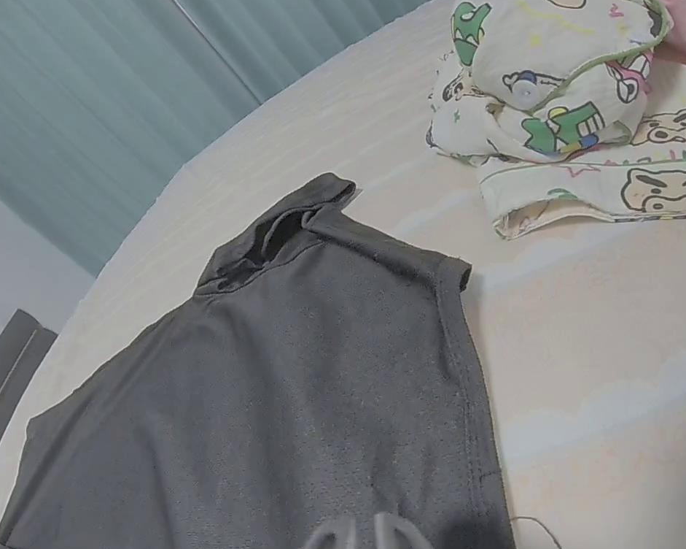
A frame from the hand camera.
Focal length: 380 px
the spot at pixel (x=432, y=186) camera distance (inches): 10
greater camera distance (the spot at pixel (x=108, y=212), the spot at pixel (x=160, y=324)): spot at pixel (x=108, y=212)
the spot at pixel (x=496, y=463) z distance from camera (inches): 4
measured depth of the spot at pixel (x=284, y=501) (inches): 5
the spot at pixel (x=499, y=266) depth from viewpoint (inches): 7
the spot at pixel (x=480, y=106) distance to camera (inches): 8
